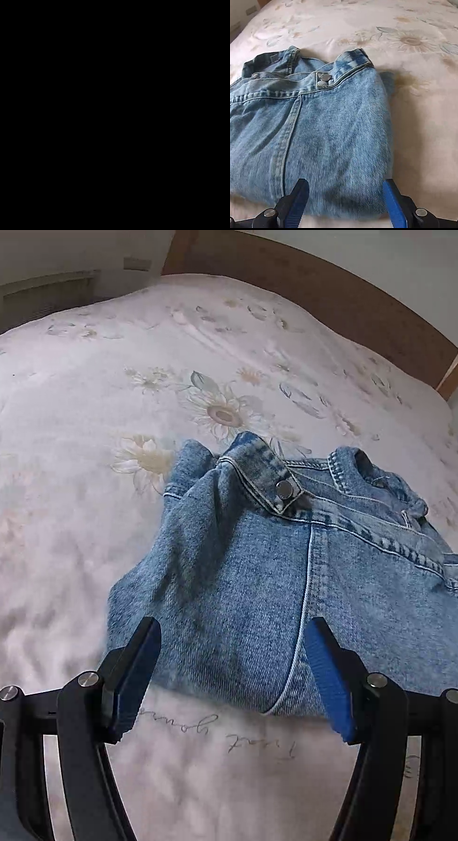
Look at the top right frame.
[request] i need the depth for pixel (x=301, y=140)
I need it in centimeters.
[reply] Approx. 16.7cm
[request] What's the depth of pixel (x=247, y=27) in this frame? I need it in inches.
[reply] Approx. 39.0in
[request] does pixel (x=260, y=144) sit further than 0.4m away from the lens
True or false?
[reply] False
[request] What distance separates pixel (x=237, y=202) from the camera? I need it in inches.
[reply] Approx. 6.2in
